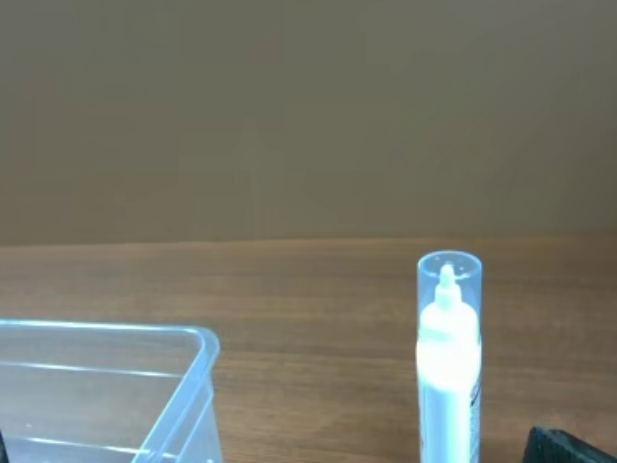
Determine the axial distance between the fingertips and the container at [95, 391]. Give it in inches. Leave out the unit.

8.0

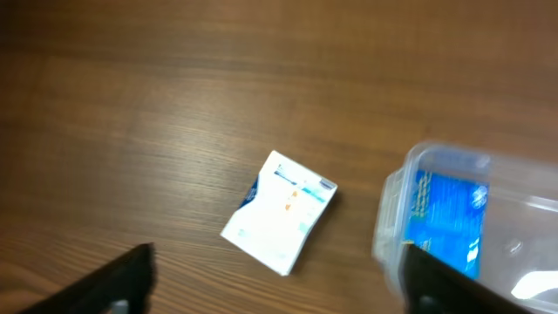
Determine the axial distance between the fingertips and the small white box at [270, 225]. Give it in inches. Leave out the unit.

6.4

